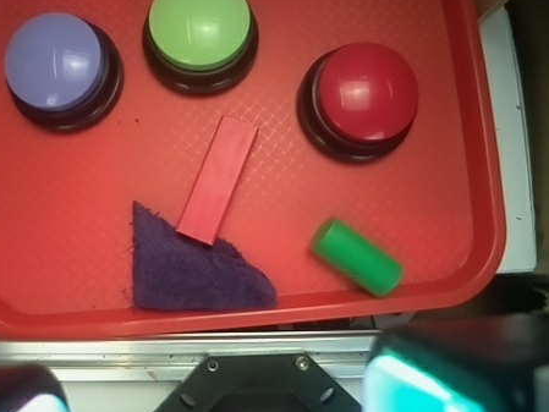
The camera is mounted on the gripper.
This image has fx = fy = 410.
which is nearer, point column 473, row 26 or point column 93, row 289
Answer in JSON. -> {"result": "point column 93, row 289"}
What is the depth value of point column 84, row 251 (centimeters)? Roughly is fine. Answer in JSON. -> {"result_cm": 29}
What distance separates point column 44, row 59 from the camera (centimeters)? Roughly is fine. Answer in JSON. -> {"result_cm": 27}
